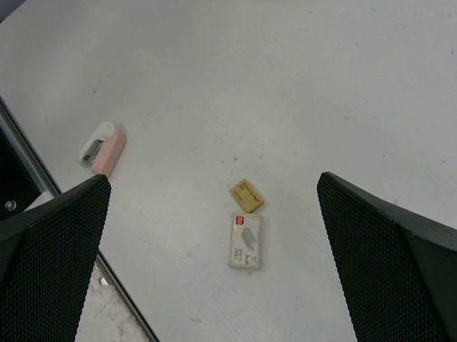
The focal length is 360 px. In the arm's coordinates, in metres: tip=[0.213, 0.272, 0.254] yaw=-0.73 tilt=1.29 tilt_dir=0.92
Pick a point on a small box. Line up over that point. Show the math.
Small box: pixel (245, 240)
Going straight down, the gripper lands at: (279, 238)
Offset right in the picture ≈ -0.033 m
Offset up in the picture ≈ -0.004 m
Picture right, in the arm's axes = (cos(yaw), sin(yaw)) = (cos(-0.73), sin(-0.73)) = (0.745, -0.667)
Picture up, in the arm's axes = (-sin(yaw), cos(yaw)) = (0.667, 0.745)
Move = offset right · picture right + offset up · picture up = -0.033 · (0.745, -0.667) + (-0.004) · (0.667, 0.745) = (-0.027, 0.019) m
Target = tip + move = (0.213, 0.272) + (-0.027, 0.019) = (0.186, 0.291) m
Distance to move = √((-0.027)² + 0.019²) = 0.033 m
Lined up already (within 0.02 m)? 0.033 ≥ 0.02, so no
